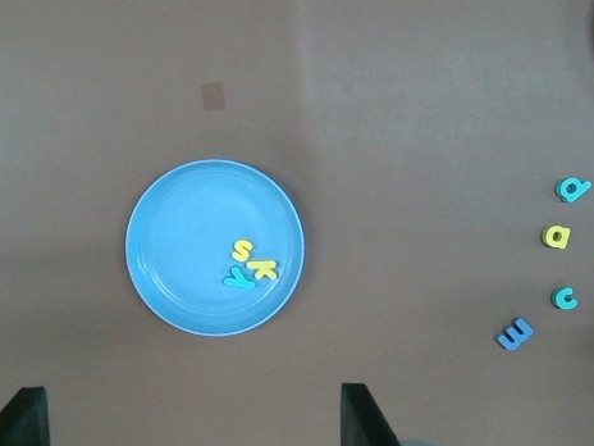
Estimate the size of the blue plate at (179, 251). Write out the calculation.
Physical size ≈ 19.8 cm
Opposite edges: (126, 247), (305, 247)
Size in the image = 305 - 126 = 179 px
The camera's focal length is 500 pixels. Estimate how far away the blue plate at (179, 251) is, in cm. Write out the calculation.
Distance from the camera = focal length × physical size / size in the image = 500 × 19.8 / 179 = 55.3 cm
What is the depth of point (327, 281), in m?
0.57
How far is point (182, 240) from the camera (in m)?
0.56
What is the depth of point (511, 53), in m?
0.54
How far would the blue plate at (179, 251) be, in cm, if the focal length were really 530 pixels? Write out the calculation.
Distance from the camera = focal length × physical size / size in the image = 530 × 19.8 / 179 = 58.6 cm
